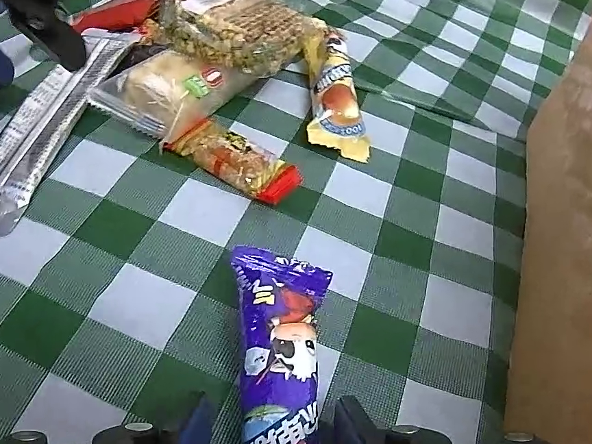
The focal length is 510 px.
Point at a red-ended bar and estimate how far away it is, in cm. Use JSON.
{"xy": [240, 162], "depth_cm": 24.1}
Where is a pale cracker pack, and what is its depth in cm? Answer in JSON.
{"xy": [168, 90], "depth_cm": 24.0}
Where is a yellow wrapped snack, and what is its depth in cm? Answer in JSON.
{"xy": [337, 99], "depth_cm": 27.7}
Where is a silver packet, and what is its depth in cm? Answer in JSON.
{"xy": [31, 134], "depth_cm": 23.0}
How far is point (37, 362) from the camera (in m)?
0.173
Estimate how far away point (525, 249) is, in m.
0.252
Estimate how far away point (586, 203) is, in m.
0.188
